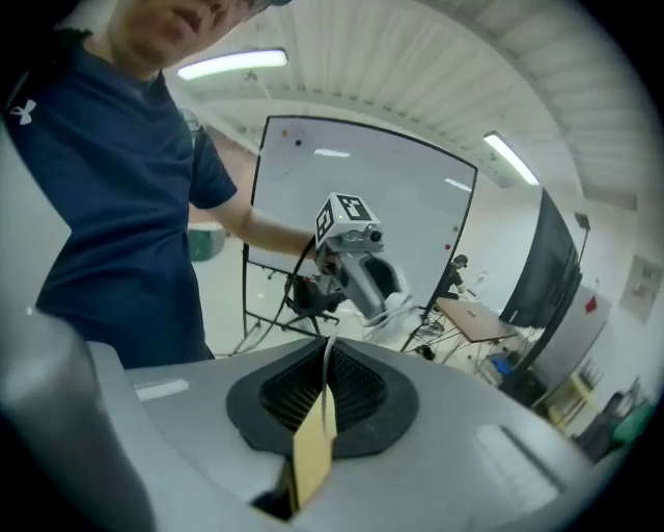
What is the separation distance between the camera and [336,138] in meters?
0.66

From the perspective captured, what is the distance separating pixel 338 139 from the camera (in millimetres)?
665

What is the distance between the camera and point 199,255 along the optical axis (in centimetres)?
213.4

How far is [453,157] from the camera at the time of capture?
2.011 ft

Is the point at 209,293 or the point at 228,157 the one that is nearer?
the point at 209,293

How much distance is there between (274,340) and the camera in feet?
4.43

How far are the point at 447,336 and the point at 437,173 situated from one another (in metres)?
2.26

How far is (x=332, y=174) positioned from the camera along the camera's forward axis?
723mm

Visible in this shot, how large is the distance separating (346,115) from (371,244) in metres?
2.76

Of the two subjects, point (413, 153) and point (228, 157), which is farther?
point (228, 157)

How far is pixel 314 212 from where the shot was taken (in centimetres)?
79.0

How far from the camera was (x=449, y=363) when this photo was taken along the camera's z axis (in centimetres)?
142.7

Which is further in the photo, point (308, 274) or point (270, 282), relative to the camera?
point (270, 282)

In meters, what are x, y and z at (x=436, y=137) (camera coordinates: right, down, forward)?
(1.686, -1.952, 1.810)

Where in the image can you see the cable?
(325,367)

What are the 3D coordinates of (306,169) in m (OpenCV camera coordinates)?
(-0.117, -0.463, 0.728)

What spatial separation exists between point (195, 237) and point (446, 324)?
4.15m

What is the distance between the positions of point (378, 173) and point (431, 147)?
13.00 inches
